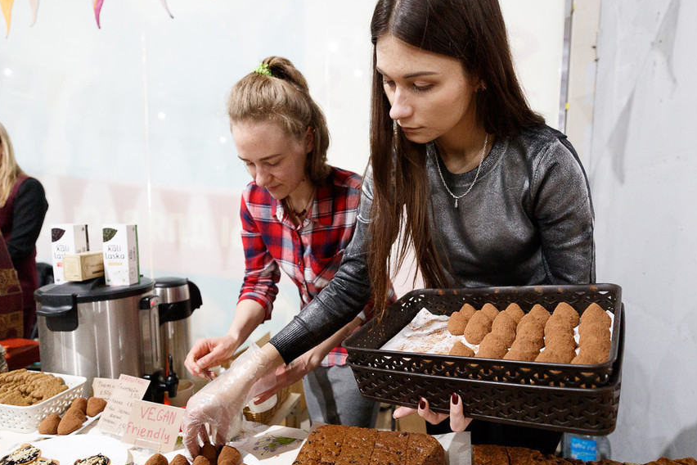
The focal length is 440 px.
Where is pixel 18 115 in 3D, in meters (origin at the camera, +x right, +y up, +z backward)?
(-2.67, 0.95, -3.74)

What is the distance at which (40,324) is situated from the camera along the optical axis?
1851mm

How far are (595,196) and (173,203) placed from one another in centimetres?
300

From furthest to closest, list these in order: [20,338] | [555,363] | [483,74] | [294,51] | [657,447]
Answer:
1. [294,51]
2. [20,338]
3. [657,447]
4. [483,74]
5. [555,363]

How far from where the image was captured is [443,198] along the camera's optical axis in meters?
1.36

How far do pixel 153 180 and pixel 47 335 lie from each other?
184 centimetres

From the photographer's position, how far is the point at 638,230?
2116 millimetres

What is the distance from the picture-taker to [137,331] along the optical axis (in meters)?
1.91

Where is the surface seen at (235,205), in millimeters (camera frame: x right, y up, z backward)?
(-840, 202, -3359)

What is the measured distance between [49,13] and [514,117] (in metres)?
3.87

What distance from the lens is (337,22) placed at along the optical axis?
3.03 meters

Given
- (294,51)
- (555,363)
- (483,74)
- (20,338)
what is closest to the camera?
(555,363)

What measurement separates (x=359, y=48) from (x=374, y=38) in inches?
77.8

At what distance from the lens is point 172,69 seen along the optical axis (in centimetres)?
333

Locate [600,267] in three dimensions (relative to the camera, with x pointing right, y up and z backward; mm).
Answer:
(1604, -222, -2754)

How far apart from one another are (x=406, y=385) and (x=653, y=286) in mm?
1579

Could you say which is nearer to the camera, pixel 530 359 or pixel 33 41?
pixel 530 359

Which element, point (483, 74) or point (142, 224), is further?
point (142, 224)

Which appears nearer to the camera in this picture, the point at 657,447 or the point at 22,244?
the point at 657,447

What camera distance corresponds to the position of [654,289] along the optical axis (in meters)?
1.90

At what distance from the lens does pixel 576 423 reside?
2.59 feet

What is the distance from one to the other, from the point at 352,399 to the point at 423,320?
890 mm

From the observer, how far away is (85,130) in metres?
3.58
